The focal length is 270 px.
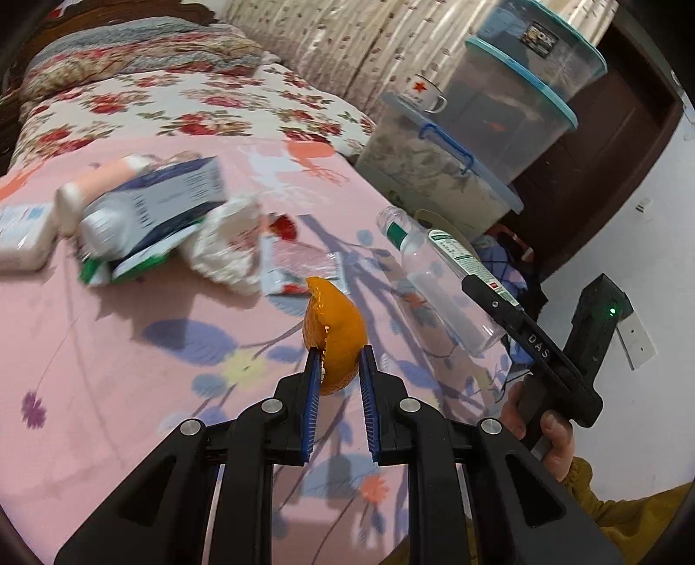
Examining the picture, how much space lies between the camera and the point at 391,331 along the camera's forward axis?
0.928 ft

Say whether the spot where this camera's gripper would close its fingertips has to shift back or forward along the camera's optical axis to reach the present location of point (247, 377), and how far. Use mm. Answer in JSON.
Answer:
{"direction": "forward", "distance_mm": 49}

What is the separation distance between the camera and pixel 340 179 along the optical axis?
0.475 metres

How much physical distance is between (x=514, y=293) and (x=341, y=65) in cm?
143.9

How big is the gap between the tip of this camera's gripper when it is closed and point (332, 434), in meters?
0.091

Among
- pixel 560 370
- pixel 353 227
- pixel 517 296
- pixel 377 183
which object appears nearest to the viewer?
pixel 560 370

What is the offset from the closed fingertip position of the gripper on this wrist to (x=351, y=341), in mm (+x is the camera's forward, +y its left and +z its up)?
(-17, -5, 14)

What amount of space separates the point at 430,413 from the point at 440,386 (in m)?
0.230

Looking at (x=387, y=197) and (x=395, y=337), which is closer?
(x=395, y=337)

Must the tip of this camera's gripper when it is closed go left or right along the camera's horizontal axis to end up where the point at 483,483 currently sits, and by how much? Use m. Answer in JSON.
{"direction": "right", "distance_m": 0.035}

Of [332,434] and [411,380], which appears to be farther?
[411,380]

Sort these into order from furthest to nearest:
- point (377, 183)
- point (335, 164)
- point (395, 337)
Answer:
point (377, 183)
point (335, 164)
point (395, 337)

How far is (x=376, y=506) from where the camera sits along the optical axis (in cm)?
15.9

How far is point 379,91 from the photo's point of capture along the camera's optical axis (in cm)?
109.0

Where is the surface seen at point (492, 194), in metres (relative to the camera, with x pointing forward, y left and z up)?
(0.546, -0.374, 0.240)

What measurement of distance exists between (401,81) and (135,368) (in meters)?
1.468

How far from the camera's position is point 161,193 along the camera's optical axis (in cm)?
15.1

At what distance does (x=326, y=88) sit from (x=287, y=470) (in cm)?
168.1

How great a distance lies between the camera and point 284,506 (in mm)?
133

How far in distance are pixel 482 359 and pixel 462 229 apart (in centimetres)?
42.1

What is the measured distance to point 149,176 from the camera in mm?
141

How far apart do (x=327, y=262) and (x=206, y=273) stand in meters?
0.131

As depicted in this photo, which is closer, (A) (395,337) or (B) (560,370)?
(B) (560,370)

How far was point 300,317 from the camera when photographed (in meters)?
0.235

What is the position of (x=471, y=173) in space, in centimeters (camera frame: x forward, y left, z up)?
(54.7, -31.9, 29.0)

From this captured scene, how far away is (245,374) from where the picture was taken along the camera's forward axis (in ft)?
0.590

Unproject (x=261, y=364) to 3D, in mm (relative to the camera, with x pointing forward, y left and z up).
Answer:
(191, 60, -54)
